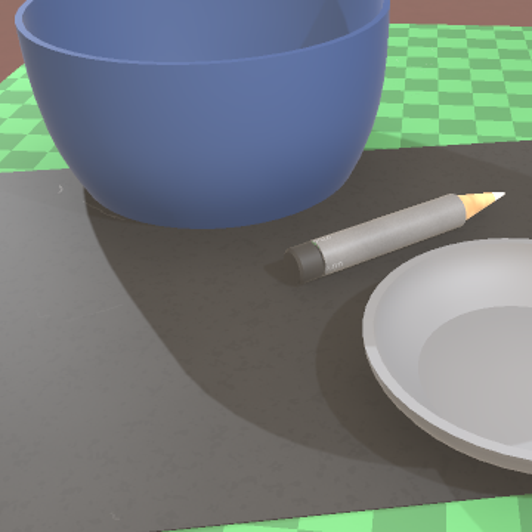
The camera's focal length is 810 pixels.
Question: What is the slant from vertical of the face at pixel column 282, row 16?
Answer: Roughly 5°

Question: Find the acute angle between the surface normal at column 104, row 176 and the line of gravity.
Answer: Roughly 75°

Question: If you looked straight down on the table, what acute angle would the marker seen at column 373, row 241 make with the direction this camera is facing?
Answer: Roughly 63°

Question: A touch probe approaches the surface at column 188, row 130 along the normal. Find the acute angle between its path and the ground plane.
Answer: Roughly 5°

